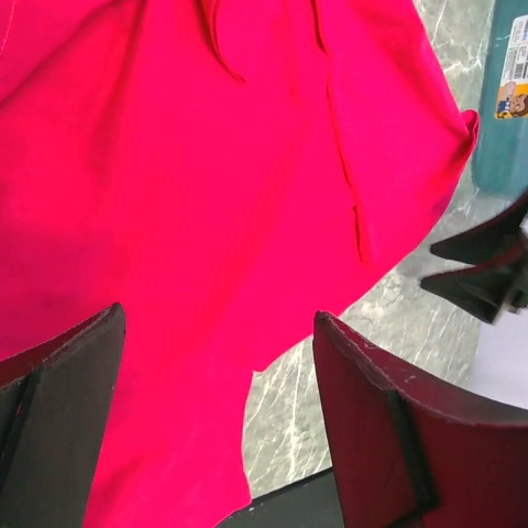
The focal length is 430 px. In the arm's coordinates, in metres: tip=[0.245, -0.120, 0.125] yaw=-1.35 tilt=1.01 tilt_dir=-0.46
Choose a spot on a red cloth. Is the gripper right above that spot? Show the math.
Red cloth: at (176, 160)
Where the gripper would land: (76, 273)
Gap right in the picture ≈ 0.064 m
Gap up in the picture ≈ 0.062 m
Picture right, in the arm's axes = (cos(yaw), sin(yaw)) = (cos(-1.35), sin(-1.35)) = (0.219, -0.976)
Picture up, in the arm's axes = (-sin(yaw), cos(yaw)) = (0.976, 0.219)
Move = gap right × picture right + gap up × picture up = 0.064 × (0.219, -0.976) + 0.062 × (0.976, 0.219) = (0.075, -0.049) m
New position = tip + move = (0.245, -0.120) + (0.075, -0.049) = (0.320, -0.169) m
Distance to move = √(0.075² + (-0.049)²) = 0.090 m
Lined up (within 0.02 m)? 0.090 ≥ 0.02, so no
